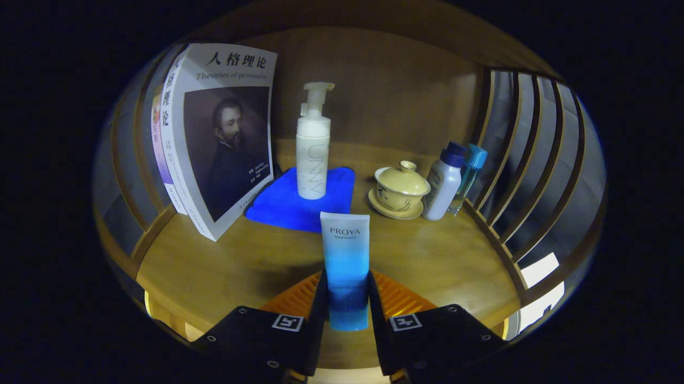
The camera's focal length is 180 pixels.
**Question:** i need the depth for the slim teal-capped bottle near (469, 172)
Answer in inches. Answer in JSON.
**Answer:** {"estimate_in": 9}

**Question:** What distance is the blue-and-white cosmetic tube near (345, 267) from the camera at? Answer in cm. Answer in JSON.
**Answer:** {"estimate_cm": 12}

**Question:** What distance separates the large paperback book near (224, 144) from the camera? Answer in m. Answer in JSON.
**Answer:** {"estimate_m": 0.16}

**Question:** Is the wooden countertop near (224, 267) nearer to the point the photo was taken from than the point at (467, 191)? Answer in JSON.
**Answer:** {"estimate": true}

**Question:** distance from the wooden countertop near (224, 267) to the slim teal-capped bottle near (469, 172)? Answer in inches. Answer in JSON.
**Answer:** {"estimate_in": 14}

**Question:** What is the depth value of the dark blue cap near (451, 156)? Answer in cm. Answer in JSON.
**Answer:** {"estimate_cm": 19}

